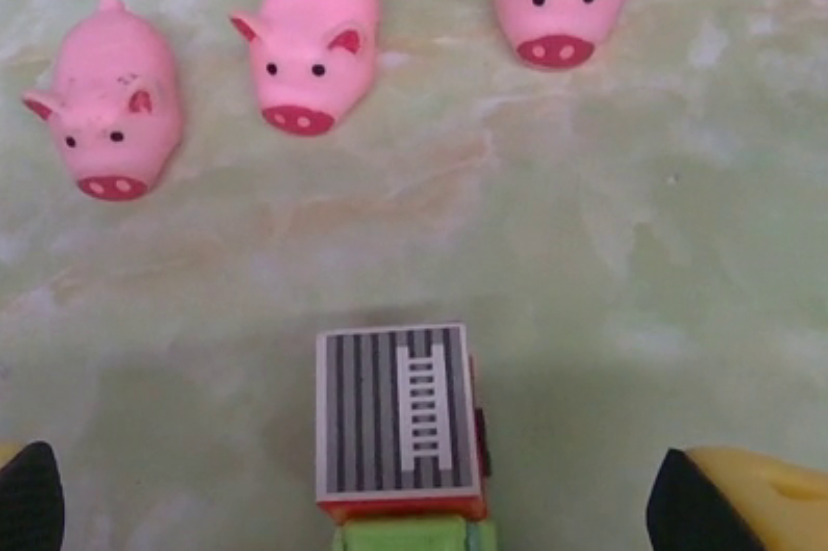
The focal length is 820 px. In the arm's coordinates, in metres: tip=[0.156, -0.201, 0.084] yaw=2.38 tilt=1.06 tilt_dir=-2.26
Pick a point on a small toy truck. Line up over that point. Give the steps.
Small toy truck: pixel (402, 450)
Where the gripper would land: (388, 500)
Offset right in the image: about 0.003 m
Offset up in the image: about 0.007 m
Image right, in the arm's axes = (cos(yaw), sin(yaw)) = (cos(2.38), sin(2.38)) = (-0.724, 0.690)
Image up, in the arm's axes = (-sin(yaw), cos(yaw)) = (-0.690, -0.724)
Move = offset right * image right + offset up * image up = 0.003 * (-0.724, 0.690) + 0.007 * (-0.690, -0.724) = (-0.007, -0.003) m
Goal = tip + move = (0.156, -0.201) + (-0.007, -0.003) = (0.149, -0.204) m
Length of the move = sqrt((-0.007)^2 + (-0.003)^2) = 0.008 m
Lined up to begin with (within 0.02 m)? 0.008 < 0.02, so yes
